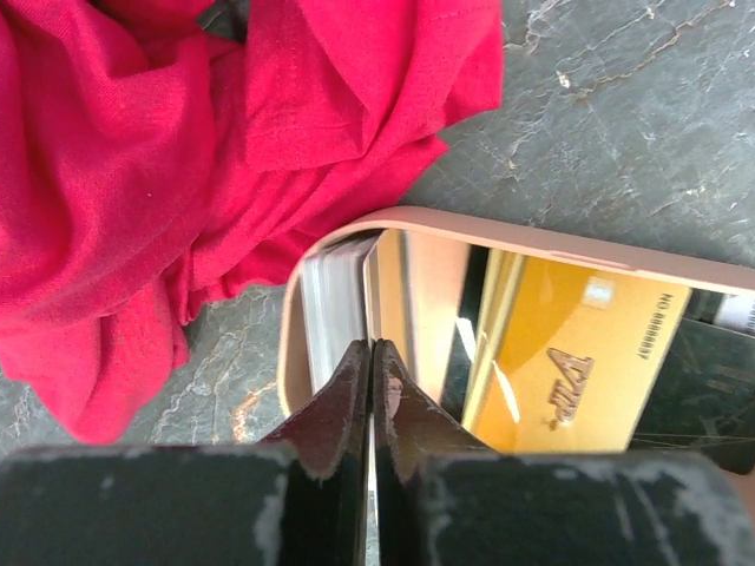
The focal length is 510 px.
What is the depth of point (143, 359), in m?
0.204
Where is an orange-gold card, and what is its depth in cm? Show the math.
Pixel: (559, 394)
Edge pixels: (502, 331), (649, 392)
Size in the image = sqrt((649 - 502)^2 + (392 - 331)^2) = 159 px
True size: about 5.1 cm
Depth = focal length * true size / size in the image = 510 * 5.1 / 159 = 16.4 cm
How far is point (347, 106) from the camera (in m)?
0.164
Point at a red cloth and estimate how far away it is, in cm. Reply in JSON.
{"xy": [122, 158], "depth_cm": 14.0}
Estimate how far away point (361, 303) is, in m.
0.161
